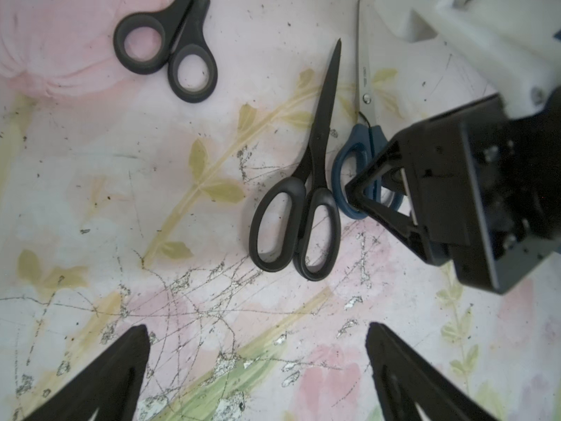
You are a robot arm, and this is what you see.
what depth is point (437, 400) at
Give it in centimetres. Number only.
6.8
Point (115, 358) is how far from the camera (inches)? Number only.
2.8
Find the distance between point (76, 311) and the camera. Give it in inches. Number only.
5.2
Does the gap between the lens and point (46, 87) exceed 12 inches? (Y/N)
N
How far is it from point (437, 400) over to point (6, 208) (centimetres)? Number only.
21.0
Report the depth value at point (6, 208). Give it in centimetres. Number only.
12.0
